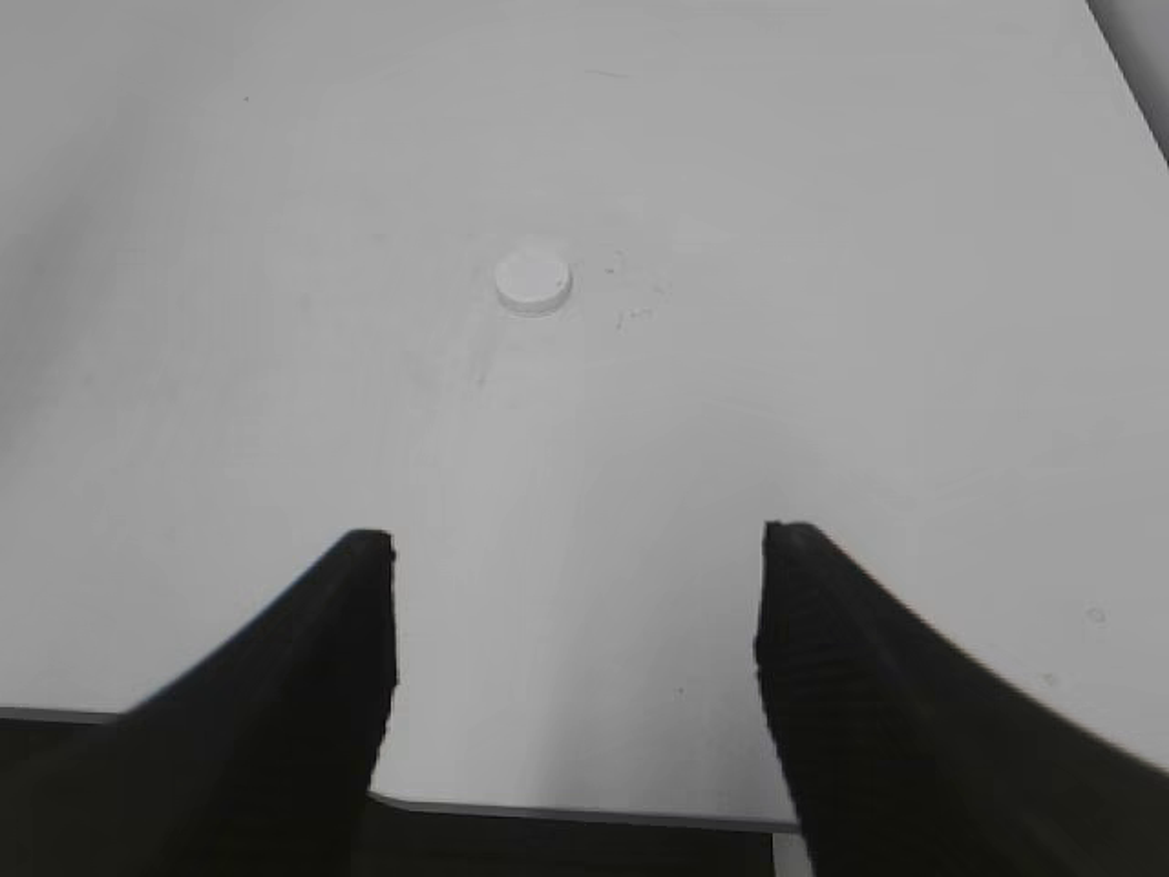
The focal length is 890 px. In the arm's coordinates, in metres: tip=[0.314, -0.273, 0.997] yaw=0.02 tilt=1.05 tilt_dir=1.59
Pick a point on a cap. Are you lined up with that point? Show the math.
Cap: pixel (532, 282)
Going straight down, the gripper lands at: (580, 867)
Offset right in the image ≈ -0.019 m
Offset up in the image ≈ 0.266 m
Image right, in the arm's axes = (cos(yaw), sin(yaw)) = (cos(0.02), sin(0.02)) = (1.000, 0.020)
Image up, in the arm's axes = (-sin(yaw), cos(yaw)) = (-0.020, 1.000)
Move = offset right * image right + offset up * image up = -0.019 * (1.000, 0.020) + 0.266 * (-0.020, 1.000) = (-0.024, 0.266) m
Goal = tip + move = (0.314, -0.273) + (-0.024, 0.266) = (0.290, -0.007) m
Distance to move = sqrt((-0.024)^2 + 0.266^2) = 0.267 m
Lined up (within 0.02 m)? 0.267 >= 0.02, so no
